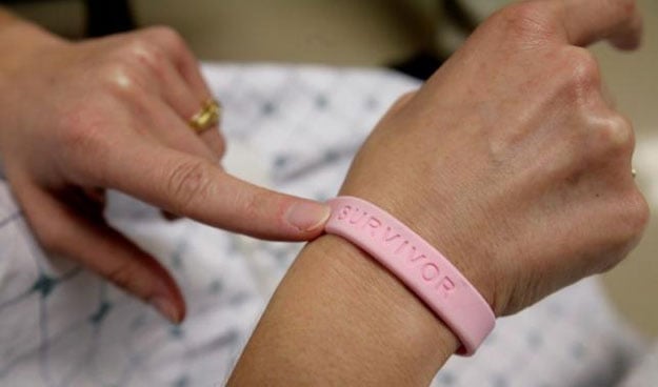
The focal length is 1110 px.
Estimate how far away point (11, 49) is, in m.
0.435
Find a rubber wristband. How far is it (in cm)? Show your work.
Pixel: (416, 268)
Edge pixels: (332, 199), (490, 331)
Size in the image = sqrt((490 - 332)**2 + (331 - 199)**2) = 206 px
Real size ~ 5.9 cm
Depth = focal length * real size / size in the image = 1110 * 5.9 / 206 = 31.8 cm
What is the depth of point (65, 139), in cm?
37.7
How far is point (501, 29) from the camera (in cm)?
35.5
